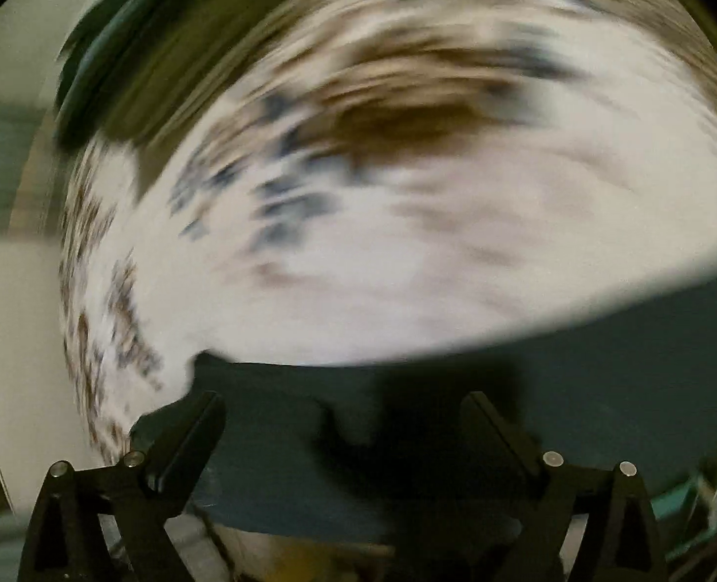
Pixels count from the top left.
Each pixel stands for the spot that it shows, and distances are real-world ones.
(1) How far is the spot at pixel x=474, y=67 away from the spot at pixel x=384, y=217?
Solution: 0.173 m
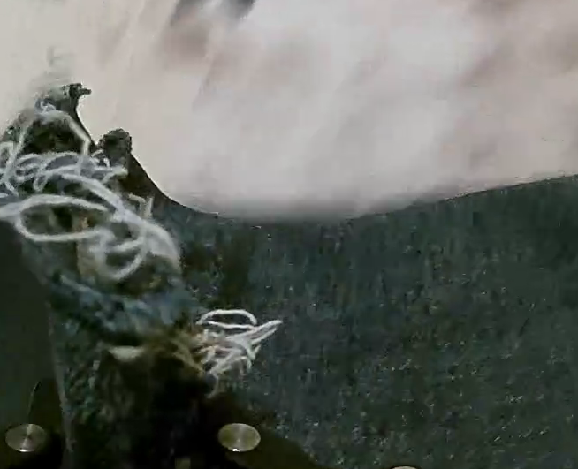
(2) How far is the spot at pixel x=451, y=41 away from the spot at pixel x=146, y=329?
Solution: 0.194 m
